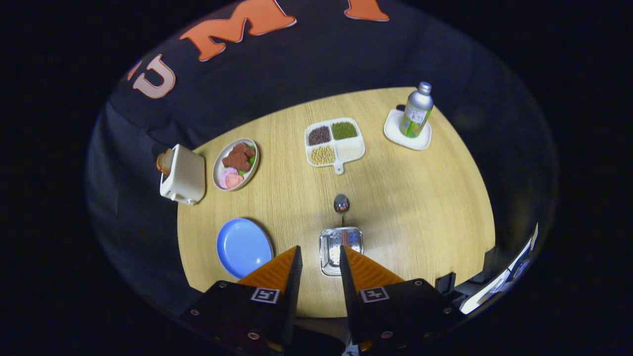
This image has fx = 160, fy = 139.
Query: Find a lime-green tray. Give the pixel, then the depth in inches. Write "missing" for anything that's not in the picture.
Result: missing
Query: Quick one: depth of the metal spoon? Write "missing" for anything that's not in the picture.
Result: 13.9 inches
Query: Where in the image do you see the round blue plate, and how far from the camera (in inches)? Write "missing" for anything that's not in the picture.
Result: (243,246), 15.2 inches
